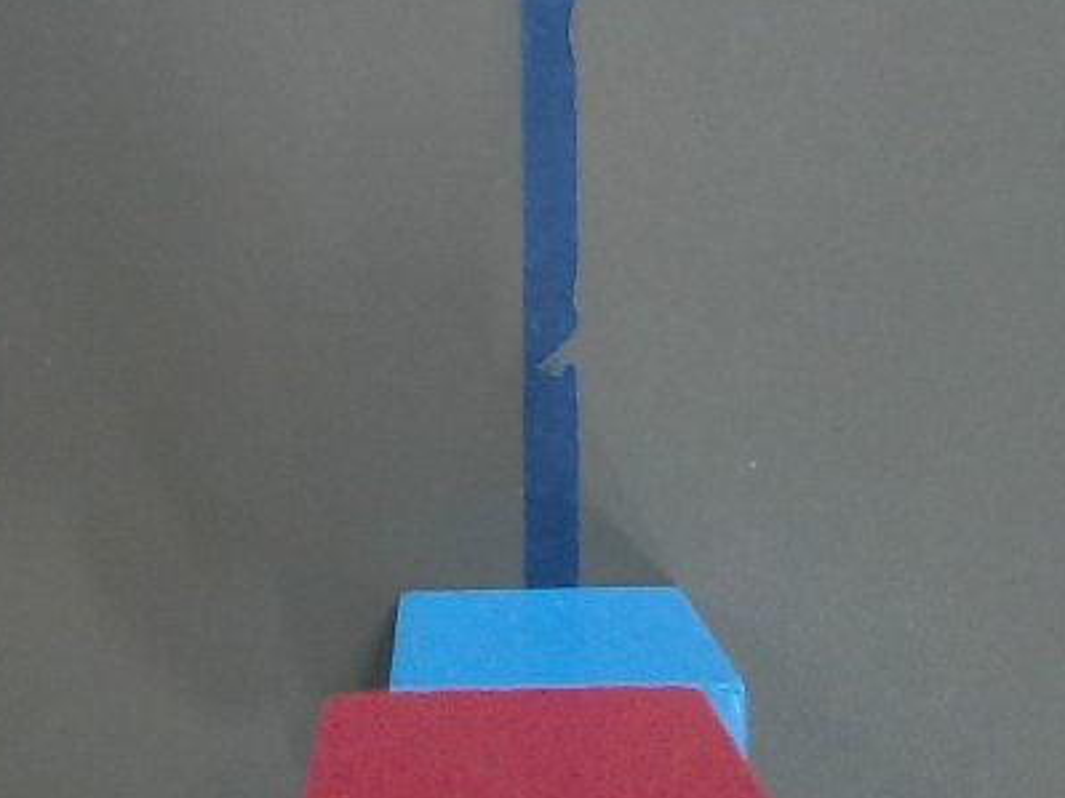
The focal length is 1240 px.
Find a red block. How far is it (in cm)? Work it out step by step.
Position in the image: (492, 775)
Edges: (310, 773), (751, 773)
Size in the image = 751 - 310 = 441 px
True size ~ 4.9 cm
Distance = focal length * true size / size in the image = 1240 * 4.9 / 441 = 13.8 cm
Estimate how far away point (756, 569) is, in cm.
22.3
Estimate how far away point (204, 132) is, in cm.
22.2
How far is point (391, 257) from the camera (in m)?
0.223
